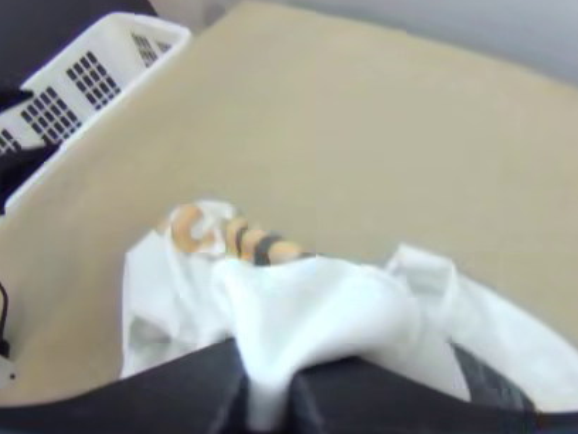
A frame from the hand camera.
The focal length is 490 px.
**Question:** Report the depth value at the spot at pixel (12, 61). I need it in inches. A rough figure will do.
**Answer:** It's roughly 54 inches from the lens.

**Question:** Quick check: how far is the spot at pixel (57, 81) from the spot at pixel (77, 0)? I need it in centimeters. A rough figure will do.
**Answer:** 62 centimeters

